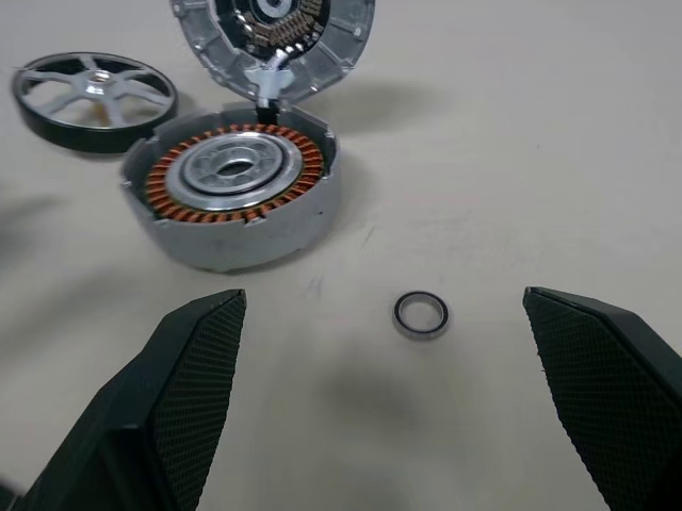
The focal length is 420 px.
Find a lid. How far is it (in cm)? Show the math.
Position in the image: (280, 50)
Edge pixels: (195, 53), (360, 53)
Size in the image = 360 - 195 = 165 px
Actual size ~ 8.0 cm
Distance from the camera = focal length * actual size / size in the image = 420 * 8.0 / 165 = 20.4 cm
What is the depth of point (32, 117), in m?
0.217
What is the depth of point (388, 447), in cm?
12.3
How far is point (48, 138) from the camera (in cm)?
22.2
